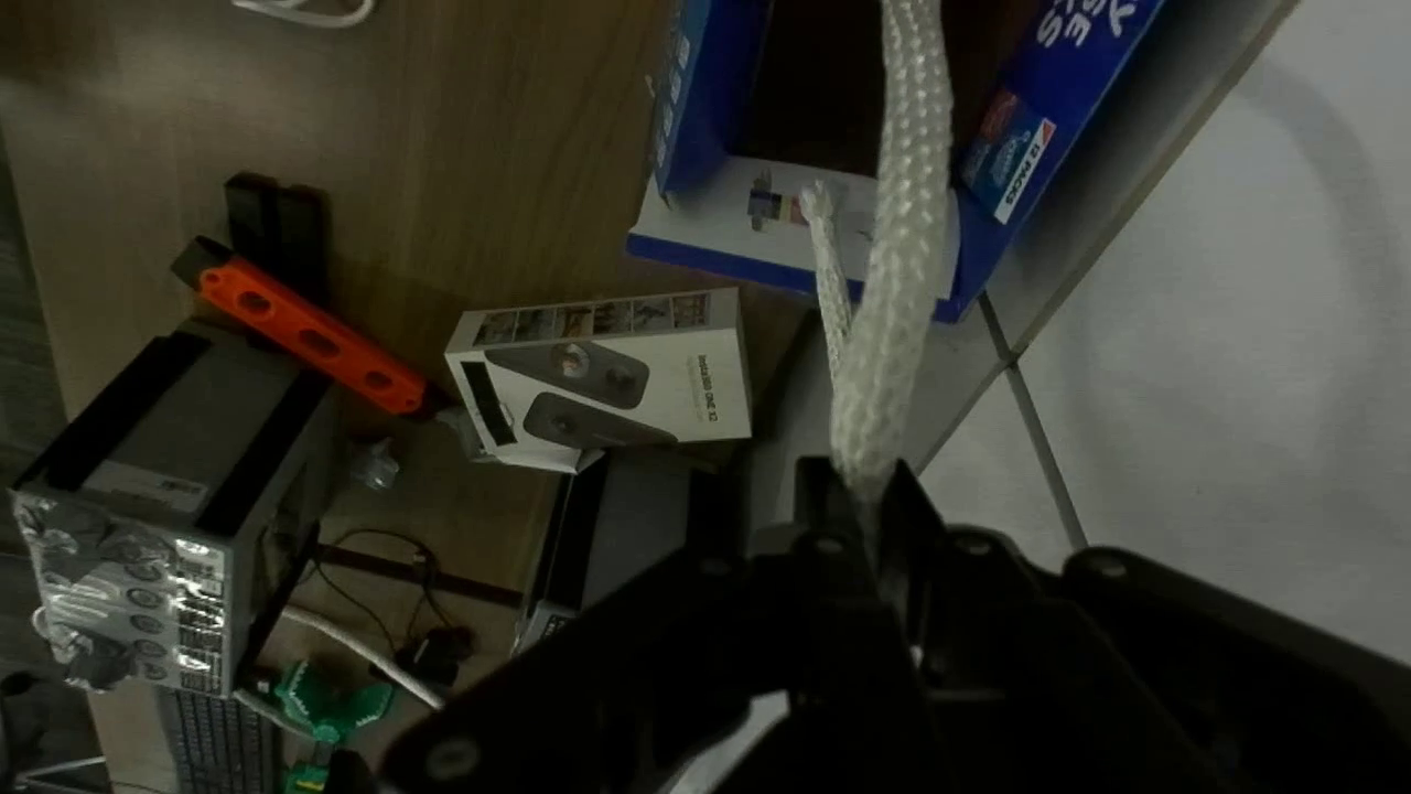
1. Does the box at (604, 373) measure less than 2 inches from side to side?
no
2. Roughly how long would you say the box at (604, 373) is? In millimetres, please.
It comes to about 230 millimetres.
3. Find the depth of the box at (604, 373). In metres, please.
0.632 metres or so.
